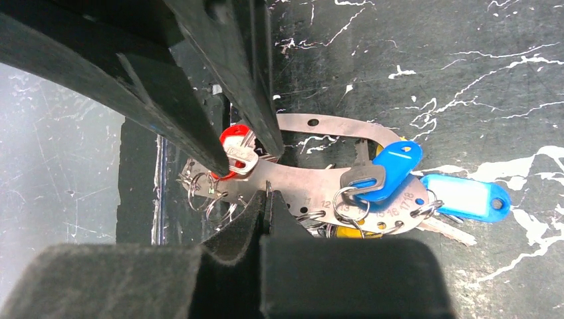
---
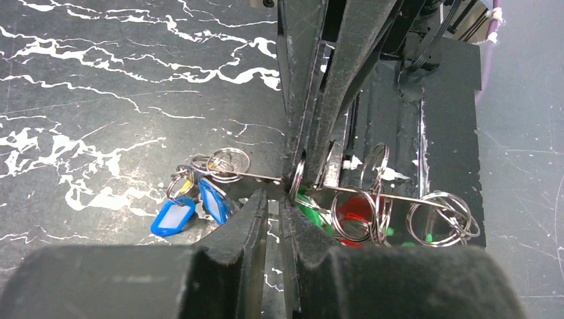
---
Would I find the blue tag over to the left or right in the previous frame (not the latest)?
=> right
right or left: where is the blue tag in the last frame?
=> left
